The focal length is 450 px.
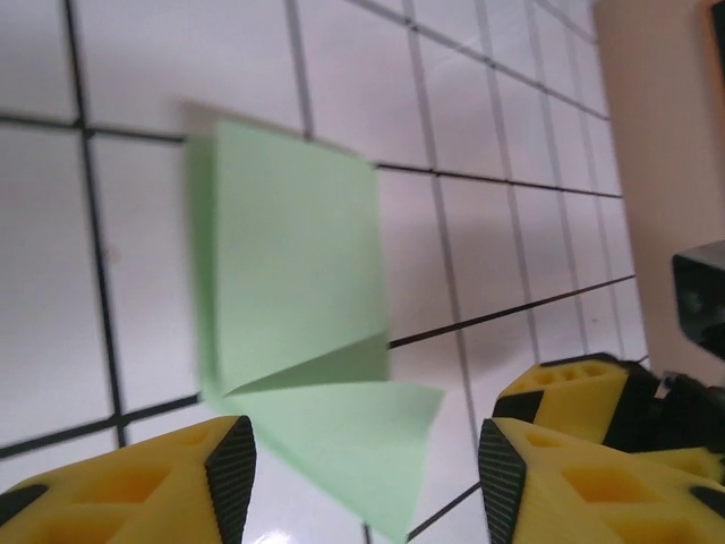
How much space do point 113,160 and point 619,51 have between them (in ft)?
2.309

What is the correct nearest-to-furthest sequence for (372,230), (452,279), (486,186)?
(372,230) → (452,279) → (486,186)

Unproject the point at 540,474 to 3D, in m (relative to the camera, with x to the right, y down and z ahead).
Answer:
(0.027, 0.030, 0.066)

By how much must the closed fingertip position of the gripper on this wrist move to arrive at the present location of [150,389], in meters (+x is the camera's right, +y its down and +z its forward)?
(-0.075, 0.006, 0.063)

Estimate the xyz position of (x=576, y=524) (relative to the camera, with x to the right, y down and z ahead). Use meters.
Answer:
(0.027, 0.031, 0.055)

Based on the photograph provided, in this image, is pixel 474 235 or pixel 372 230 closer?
pixel 372 230

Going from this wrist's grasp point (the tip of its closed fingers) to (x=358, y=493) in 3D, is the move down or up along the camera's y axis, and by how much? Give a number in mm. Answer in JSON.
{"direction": "down", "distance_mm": 71}

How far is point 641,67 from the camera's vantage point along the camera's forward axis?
0.606 m

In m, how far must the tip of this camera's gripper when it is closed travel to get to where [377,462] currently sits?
0.145

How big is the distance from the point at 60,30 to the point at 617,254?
0.555m

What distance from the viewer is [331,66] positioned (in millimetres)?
238

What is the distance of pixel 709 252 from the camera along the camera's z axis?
177 mm

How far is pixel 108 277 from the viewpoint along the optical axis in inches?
5.98

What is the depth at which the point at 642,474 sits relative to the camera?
0.066 meters

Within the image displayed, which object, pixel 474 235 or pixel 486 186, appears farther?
pixel 486 186

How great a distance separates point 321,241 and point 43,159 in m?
0.114

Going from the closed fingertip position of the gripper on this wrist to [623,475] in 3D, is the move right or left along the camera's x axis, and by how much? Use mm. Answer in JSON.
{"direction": "right", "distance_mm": 39}

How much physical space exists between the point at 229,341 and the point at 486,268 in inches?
7.93

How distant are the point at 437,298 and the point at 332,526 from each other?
13.8cm

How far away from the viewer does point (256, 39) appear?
0.678ft

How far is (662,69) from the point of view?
591 millimetres

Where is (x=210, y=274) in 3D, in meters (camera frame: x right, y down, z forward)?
(-0.059, 0.000, 0.177)

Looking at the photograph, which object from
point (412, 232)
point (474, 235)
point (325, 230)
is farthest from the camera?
point (474, 235)

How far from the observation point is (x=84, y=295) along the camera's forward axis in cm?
14.6

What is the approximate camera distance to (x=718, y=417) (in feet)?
0.584

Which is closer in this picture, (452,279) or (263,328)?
(263,328)

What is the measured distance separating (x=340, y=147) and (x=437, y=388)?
5.82 inches
